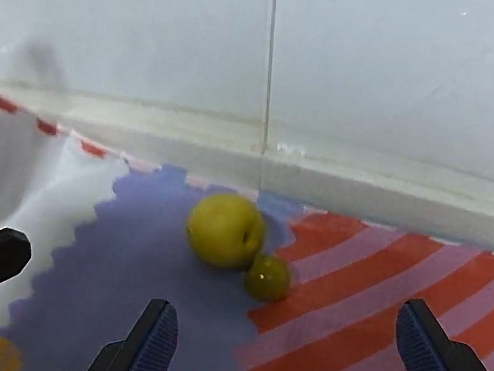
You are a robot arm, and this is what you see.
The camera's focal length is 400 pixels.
Give the depth of the small green fruit at 268,280 relative to the camera. A rough figure will do.
=> 23 cm
For a 1.4 cm opening, is the small green fruit at 268,280 narrow enough? True or false?
=> false
Would the apple at 225,229 make it through a 3 cm-wide passage? True or false?
=> false
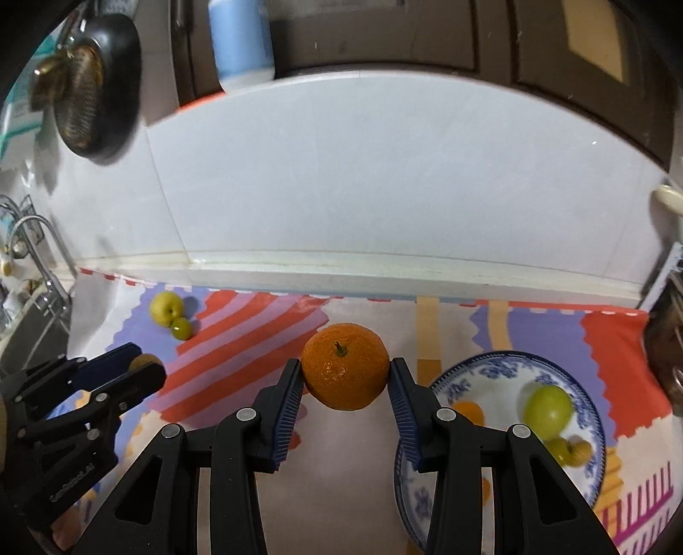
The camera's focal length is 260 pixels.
Give the depth of the small yellow fruit at 167,307 relative to the camera. A rough figure will do.
=> 28 cm
For a 2 cm opening, is the small orange at 345,361 narrow enough? True or false?
=> false
